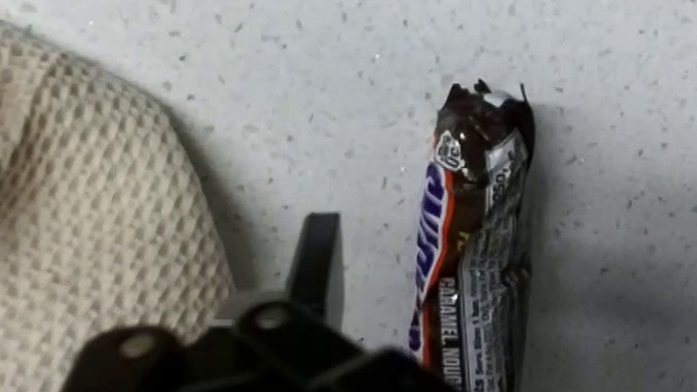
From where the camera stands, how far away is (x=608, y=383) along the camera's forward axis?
26.0 centimetres

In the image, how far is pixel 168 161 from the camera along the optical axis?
0.685 feet

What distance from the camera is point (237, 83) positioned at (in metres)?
0.23

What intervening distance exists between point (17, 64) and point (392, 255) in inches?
4.76

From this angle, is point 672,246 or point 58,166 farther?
point 672,246

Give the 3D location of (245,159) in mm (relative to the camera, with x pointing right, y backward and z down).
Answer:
(-31, -234, -11)

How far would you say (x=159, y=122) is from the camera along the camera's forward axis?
0.702 ft

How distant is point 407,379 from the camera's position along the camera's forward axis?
0.314ft

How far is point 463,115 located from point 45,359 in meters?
0.13

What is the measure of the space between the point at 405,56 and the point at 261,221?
67 millimetres

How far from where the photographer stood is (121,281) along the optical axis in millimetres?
200

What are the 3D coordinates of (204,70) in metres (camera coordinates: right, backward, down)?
(-0.042, -0.227, -0.037)

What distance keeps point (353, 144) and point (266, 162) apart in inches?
1.07

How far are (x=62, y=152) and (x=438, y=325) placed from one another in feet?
0.39

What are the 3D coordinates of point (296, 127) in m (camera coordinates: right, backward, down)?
(-0.016, -0.233, -0.021)

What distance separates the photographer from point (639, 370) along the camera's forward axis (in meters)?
0.26

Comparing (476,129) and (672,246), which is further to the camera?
(672,246)

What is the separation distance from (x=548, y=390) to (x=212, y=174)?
13.5 cm

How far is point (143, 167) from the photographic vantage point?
0.21 meters

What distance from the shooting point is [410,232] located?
0.24 metres
